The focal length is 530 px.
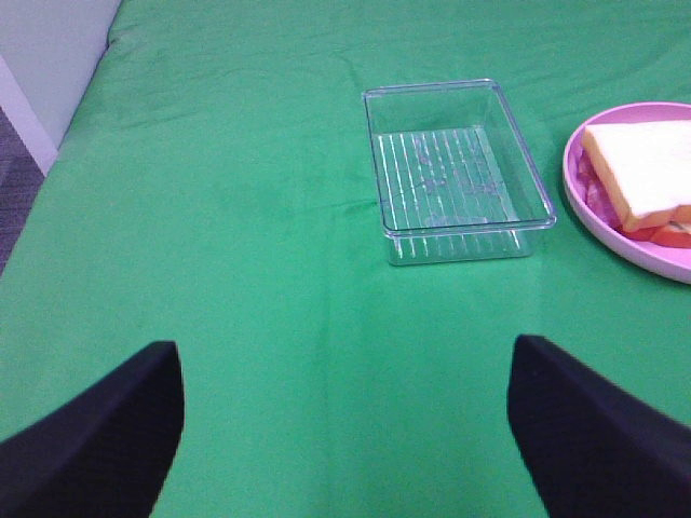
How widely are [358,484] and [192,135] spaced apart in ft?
1.268

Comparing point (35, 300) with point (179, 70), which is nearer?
point (35, 300)

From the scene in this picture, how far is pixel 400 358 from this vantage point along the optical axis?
391 mm

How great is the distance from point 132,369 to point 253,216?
0.390 meters

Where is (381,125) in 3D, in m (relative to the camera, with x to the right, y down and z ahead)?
(0.040, -0.113, 0.550)

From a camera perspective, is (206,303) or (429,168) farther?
(429,168)

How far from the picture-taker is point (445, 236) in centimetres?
42.0

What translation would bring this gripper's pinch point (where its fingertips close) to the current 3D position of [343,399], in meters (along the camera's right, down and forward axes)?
(0.000, 0.083, 0.251)

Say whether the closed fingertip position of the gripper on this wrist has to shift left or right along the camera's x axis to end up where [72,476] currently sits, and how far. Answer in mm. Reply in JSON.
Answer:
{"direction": "left", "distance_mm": 37}

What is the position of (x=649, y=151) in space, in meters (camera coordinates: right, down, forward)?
(0.262, -0.072, 0.460)

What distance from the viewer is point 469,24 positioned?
0.696 meters

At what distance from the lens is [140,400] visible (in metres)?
0.098

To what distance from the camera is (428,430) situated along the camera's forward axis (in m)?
0.357

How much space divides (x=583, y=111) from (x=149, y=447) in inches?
22.71

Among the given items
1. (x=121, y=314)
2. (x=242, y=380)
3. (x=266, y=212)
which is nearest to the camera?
(x=242, y=380)

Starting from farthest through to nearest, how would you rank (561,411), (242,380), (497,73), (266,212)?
(497,73) → (266,212) → (242,380) → (561,411)

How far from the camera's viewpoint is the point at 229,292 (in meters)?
0.433

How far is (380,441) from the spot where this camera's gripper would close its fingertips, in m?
0.256

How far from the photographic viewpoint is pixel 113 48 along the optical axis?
0.683 meters

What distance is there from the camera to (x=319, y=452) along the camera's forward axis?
349mm

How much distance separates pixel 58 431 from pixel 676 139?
527 millimetres

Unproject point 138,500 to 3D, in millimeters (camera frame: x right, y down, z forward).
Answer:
(-37, 48, 98)

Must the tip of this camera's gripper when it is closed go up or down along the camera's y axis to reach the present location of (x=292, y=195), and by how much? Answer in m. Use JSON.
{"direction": "up", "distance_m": 0.069}

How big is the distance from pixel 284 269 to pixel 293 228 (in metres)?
0.045

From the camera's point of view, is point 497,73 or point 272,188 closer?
point 272,188

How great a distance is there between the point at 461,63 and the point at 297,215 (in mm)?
302

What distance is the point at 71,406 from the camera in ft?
0.290
